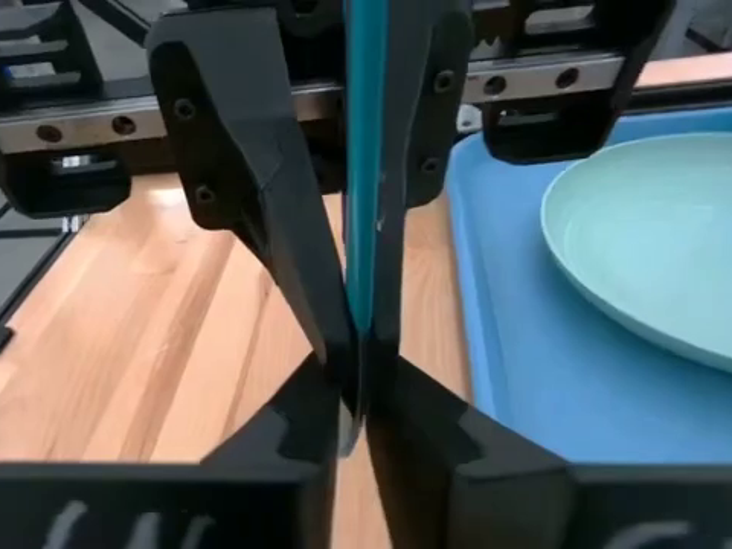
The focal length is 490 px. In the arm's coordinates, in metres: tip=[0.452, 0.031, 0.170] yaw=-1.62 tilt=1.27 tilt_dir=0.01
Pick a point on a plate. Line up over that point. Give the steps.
Plate: at (665, 211)
Where the gripper would land: (346, 360)
Offset right in the picture ≈ 0.241 m
Offset up in the picture ≈ 0.247 m
Picture right, in the arm's axes = (cos(yaw), sin(yaw)) = (cos(-1.62), sin(-1.62)) = (-0.049, -0.999)
Picture up, in the arm's axes = (-sin(yaw), cos(yaw)) = (0.999, -0.049)
Move = offset right × picture right + offset up × picture up = 0.241 × (-0.049, -0.999) + 0.247 × (0.999, -0.049) = (0.235, -0.253) m
Target = tip + move = (0.452, 0.031) + (0.235, -0.253) = (0.687, -0.222) m
Distance to move = √(0.235² + (-0.253)²) = 0.345 m
Lined up before moving (within 0.02 m)? 0.345 ≥ 0.02, so no
